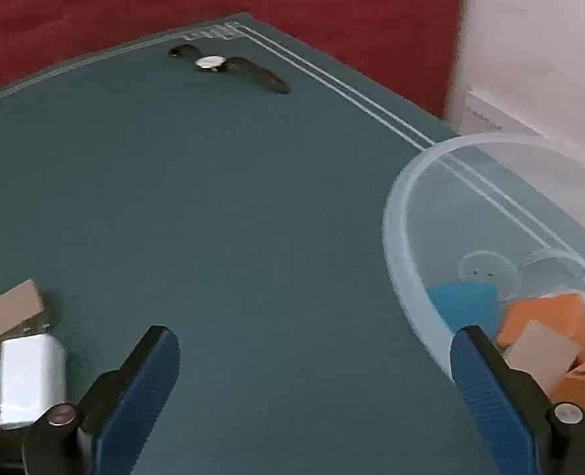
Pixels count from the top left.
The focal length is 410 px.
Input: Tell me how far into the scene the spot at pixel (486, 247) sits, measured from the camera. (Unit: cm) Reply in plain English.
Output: Maybe 22.5 cm.
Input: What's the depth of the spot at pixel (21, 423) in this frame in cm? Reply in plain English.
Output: Its depth is about 13.3 cm.
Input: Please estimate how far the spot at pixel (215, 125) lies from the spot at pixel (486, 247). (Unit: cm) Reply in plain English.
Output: The distance is about 22.5 cm.
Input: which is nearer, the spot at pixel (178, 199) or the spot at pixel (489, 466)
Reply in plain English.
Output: the spot at pixel (489, 466)
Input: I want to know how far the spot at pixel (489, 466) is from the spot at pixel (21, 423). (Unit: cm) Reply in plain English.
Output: Approximately 19.9 cm.
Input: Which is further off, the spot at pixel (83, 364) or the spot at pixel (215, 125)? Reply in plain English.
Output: The spot at pixel (215, 125) is deeper.
